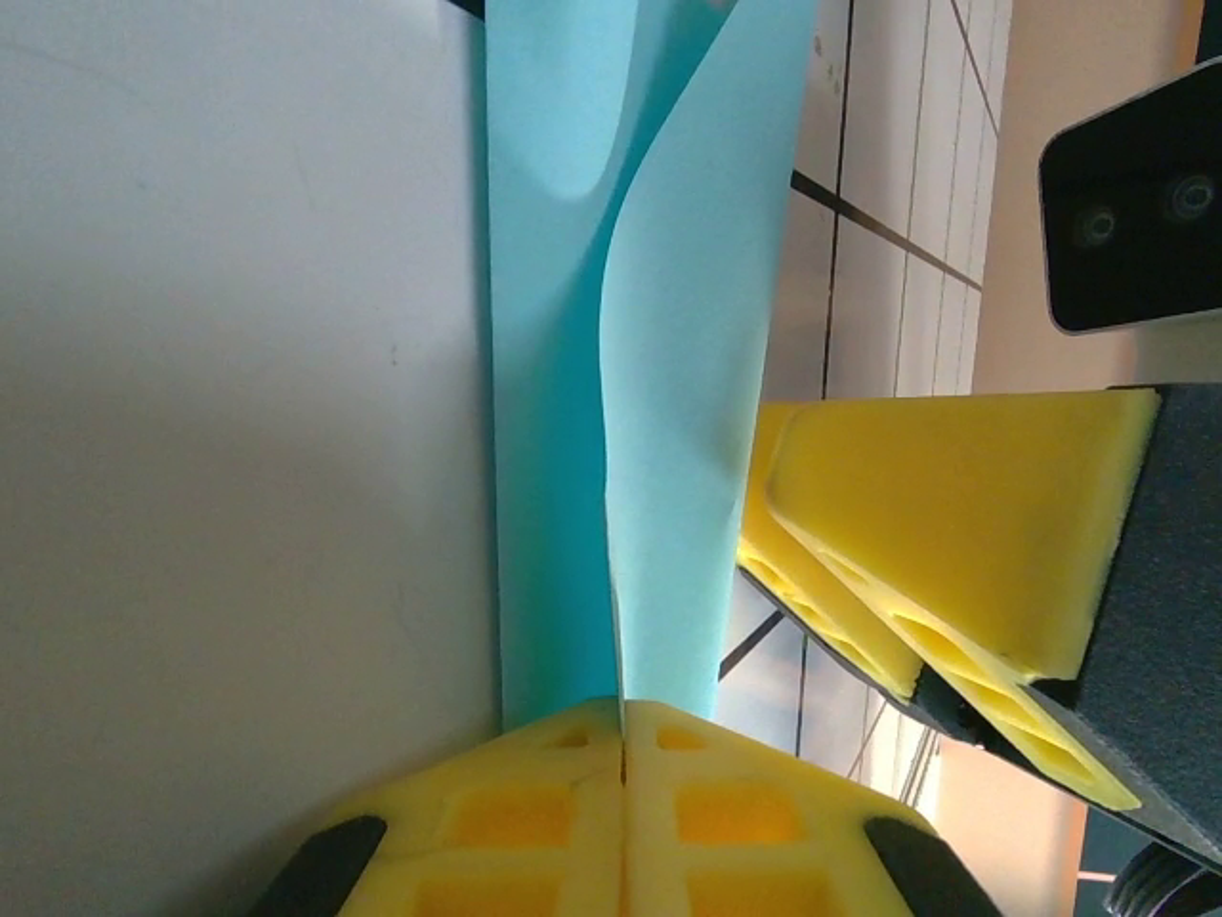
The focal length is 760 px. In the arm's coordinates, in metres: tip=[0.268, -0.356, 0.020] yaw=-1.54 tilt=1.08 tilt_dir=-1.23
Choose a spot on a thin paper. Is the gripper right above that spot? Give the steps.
Thin paper: at (671, 383)
Spot straight below the gripper: (545, 715)
Offset right in the picture ≈ 0.015 m
Offset up in the picture ≈ 0.043 m
Picture right, in the arm's axes = (cos(yaw), sin(yaw)) = (cos(-1.54), sin(-1.54)) = (0.031, -1.000)
Picture up, in the arm's axes = (-sin(yaw), cos(yaw)) = (1.000, 0.031)
Move = offset right × picture right + offset up × picture up = 0.015 × (0.031, -1.000) + 0.043 × (1.000, 0.031) = (0.043, -0.014) m
Goal = tip + move = (0.268, -0.356) + (0.043, -0.014) = (0.311, -0.370) m
Length of the move = √(0.043² + (-0.014)²) = 0.045 m
Lined up (within 0.02 m)? 0.045 ≥ 0.02, so no
